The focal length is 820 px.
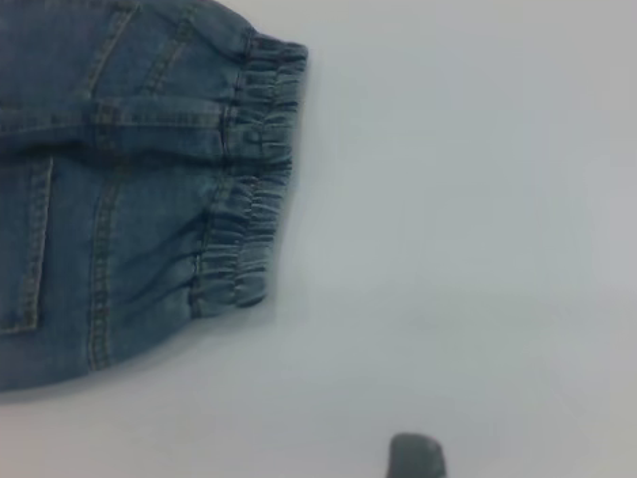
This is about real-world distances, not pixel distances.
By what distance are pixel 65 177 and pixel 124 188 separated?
36 millimetres

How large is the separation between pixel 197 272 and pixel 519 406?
7.48 inches

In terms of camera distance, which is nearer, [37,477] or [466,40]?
[37,477]

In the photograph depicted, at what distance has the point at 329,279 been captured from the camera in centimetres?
48.5

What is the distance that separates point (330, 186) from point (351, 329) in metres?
0.103

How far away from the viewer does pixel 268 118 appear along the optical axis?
1.693ft

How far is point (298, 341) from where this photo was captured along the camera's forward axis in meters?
0.462

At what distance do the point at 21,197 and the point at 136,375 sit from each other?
0.133m

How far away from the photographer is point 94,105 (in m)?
0.512

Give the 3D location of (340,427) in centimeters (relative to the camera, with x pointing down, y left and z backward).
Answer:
(10.0, -1.1, -43.3)

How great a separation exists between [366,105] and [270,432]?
238mm

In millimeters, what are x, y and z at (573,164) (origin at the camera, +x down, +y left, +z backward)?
(-47, -162, -526)

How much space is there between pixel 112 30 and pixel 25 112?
95mm

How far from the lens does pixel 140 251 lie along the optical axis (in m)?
0.468

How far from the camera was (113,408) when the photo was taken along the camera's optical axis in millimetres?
445

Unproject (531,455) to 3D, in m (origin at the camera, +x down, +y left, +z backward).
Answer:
(0.112, -0.110, -0.421)

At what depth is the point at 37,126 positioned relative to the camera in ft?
1.663

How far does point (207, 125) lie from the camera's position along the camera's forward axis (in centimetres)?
50.5

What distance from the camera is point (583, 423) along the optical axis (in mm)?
429
